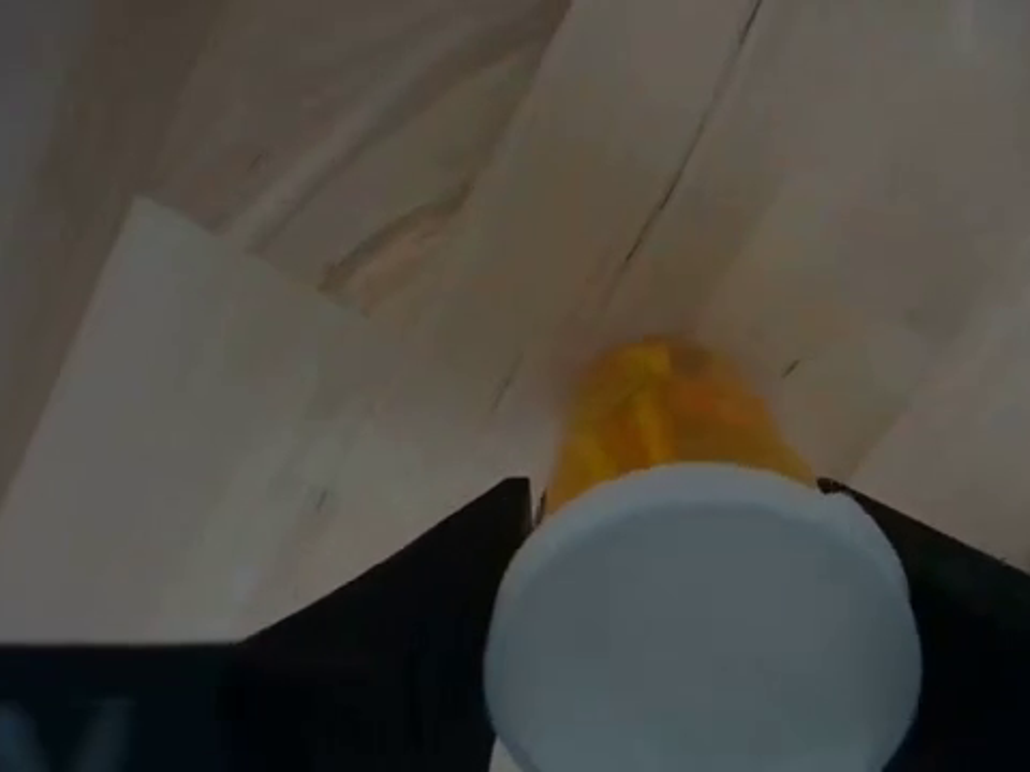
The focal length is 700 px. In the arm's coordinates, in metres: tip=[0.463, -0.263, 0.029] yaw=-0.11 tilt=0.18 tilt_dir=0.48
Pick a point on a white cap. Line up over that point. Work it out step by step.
White cap: pixel (702, 650)
Going straight down, the gripper lands at: (678, 513)
Error right in the picture ≈ -0.007 m, ignoring height (the point only appears right of the landing spot because of the viewpoint)
Error up in the picture ≈ 0.002 m
Picture right, in the arm's axes = (cos(yaw), sin(yaw)) = (cos(-0.11), sin(-0.11)) = (0.994, -0.110)
Picture up, in the arm's axes = (-sin(yaw), cos(yaw)) = (0.110, 0.994)
Move = error right × picture right + error up × picture up = -0.007 × (0.994, -0.110) + 0.002 × (0.110, 0.994) = (-0.007, 0.003) m
Target = tip + move = (0.463, -0.263) + (-0.007, 0.003) = (0.456, -0.260) m
Distance to move = √((-0.007)² + 0.003²) = 0.008 m
Lined up before moving (within 0.02 m)? 0.008 < 0.02, so yes
